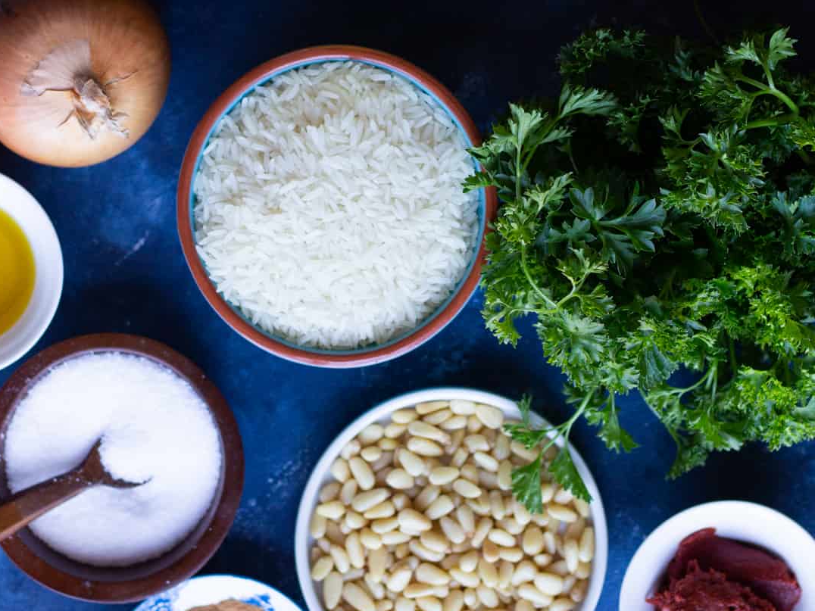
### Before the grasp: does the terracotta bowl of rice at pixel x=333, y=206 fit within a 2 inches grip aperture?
no

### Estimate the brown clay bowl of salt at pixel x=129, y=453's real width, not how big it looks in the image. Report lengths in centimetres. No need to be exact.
Probably around 9 centimetres.

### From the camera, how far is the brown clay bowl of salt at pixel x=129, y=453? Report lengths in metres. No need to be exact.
It's about 0.57 metres away.

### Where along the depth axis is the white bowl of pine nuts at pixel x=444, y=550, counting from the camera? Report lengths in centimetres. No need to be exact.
I'd say 57 centimetres.

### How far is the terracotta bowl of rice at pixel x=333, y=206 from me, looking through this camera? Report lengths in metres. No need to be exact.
The camera is 0.55 metres from the terracotta bowl of rice at pixel x=333, y=206.

